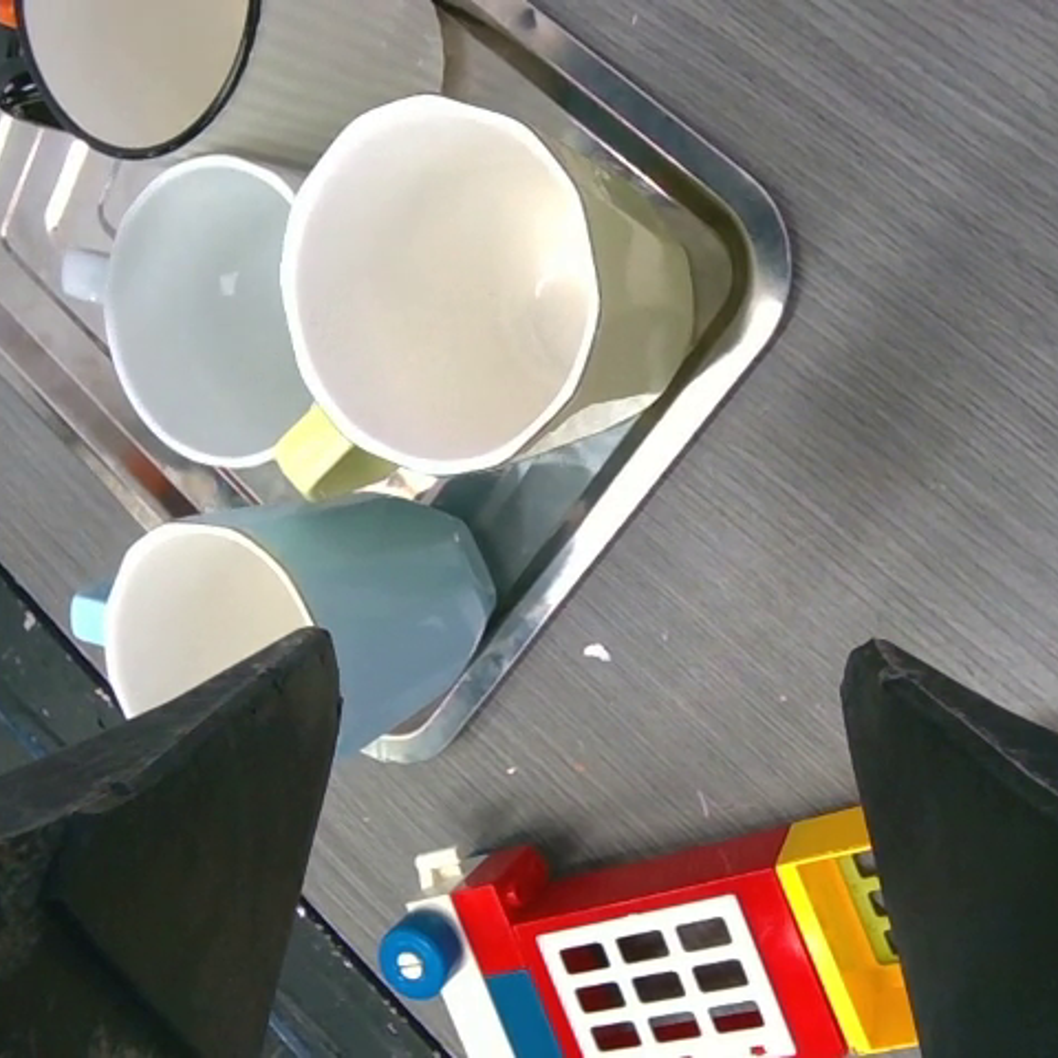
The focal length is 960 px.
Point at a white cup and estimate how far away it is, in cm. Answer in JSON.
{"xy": [168, 76], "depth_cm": 25.9}
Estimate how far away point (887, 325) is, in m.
0.285
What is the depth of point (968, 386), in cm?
27.9
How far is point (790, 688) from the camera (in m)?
0.318
